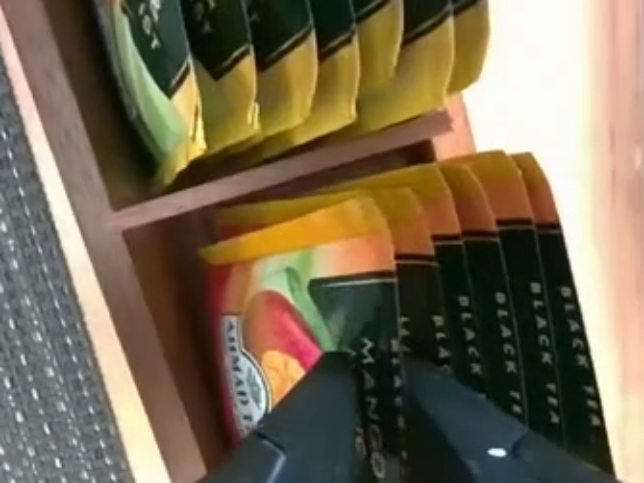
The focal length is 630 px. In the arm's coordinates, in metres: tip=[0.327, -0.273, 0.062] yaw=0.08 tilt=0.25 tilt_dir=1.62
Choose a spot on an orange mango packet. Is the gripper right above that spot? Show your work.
Orange mango packet: at (285, 353)
Where the gripper would land: (358, 320)
Offset right in the image: about -0.017 m
Offset up in the image: about 0.004 m
Image right, in the arm's axes = (cos(yaw), sin(yaw)) = (cos(0.08), sin(0.08)) = (0.997, 0.080)
Image up, in the arm's axes = (-sin(yaw), cos(yaw)) = (-0.080, 0.997)
Move = offset right * image right + offset up * image up = -0.017 * (0.997, 0.080) + 0.004 * (-0.080, 0.997) = (-0.017, 0.003) m
New position = tip + move = (0.327, -0.273) + (-0.017, 0.003) = (0.310, -0.270) m
Length of the move = sqrt((-0.017)^2 + 0.003^2) = 0.017 m
Lined up (within 0.02 m)? 0.017 < 0.02, so yes
